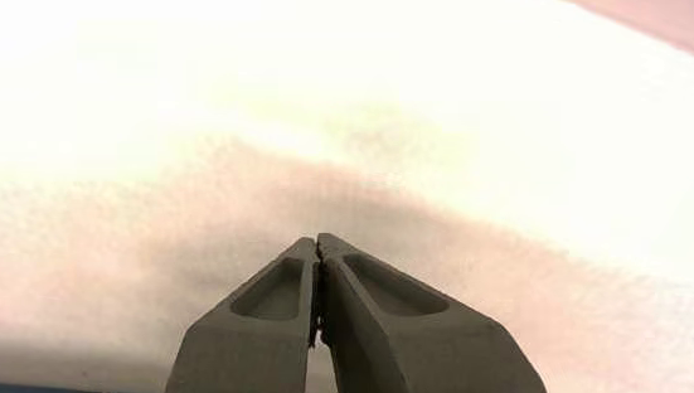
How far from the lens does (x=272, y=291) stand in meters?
0.101

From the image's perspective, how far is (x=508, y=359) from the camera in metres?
0.080

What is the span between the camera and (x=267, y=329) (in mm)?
83

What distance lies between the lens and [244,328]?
0.083 metres

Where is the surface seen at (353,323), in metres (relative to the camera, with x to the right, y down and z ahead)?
(0.001, 0.024, 0.102)

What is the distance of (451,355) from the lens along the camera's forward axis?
80 mm

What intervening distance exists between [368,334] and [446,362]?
0.017 metres

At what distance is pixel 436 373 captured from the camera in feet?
0.249

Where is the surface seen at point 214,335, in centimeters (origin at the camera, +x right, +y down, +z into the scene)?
(-2.0, 2.1, 8.0)

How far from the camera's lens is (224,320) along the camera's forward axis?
8.5 cm

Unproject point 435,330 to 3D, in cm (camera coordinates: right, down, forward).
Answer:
(1.3, 2.1, 8.6)

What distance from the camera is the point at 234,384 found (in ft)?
0.234

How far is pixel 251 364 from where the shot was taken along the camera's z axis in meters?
0.074
